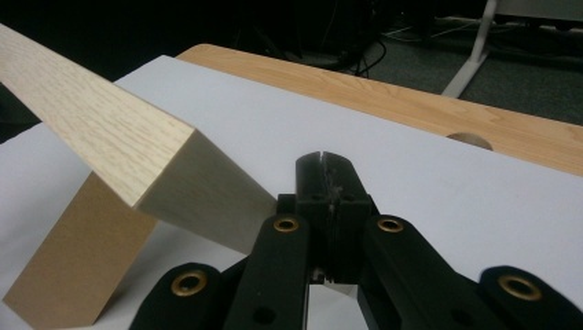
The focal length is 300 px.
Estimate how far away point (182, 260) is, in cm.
25.7
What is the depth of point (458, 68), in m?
1.48
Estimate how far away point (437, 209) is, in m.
0.26
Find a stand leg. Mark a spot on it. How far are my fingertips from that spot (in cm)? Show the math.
Where the fingertips would meet: at (314, 182), depth ≈ 11.2 cm
Stand leg: at (76, 261), depth ≈ 18.6 cm
Forward = object depth - fingertip depth = 18.6 - 11.2 = 7.4 cm
Right of the fingertips ≈ -14.4 cm
Down from the fingertips ≈ 5.5 cm
Total distance = √(forward² + right² + down²) = √(7.4² + (-14.4)² + 5.5²) = 17.1 cm
